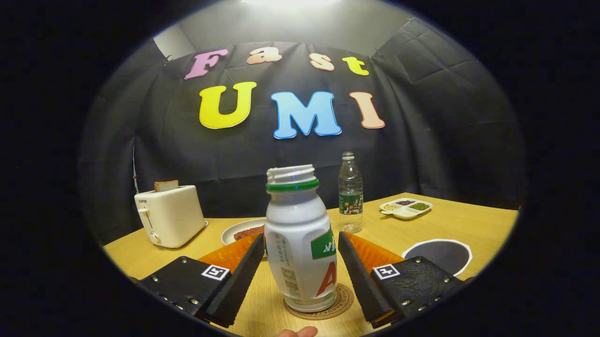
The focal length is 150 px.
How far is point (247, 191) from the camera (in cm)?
65.7
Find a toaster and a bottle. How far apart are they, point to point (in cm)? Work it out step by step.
Toaster: pixel (180, 218), depth ≈ 28.3 cm
Bottle: pixel (348, 178), depth ≈ 35.8 cm
Gap in the image plane ≈ 44.1 cm
Depth gap = 35.8 - 28.3 = 7.5 cm
Distance = √(gap in the image plane² + depth gap²) = √(44.1² + 7.5²) = 44.7 cm
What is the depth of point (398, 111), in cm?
83.3
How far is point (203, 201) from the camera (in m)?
0.606
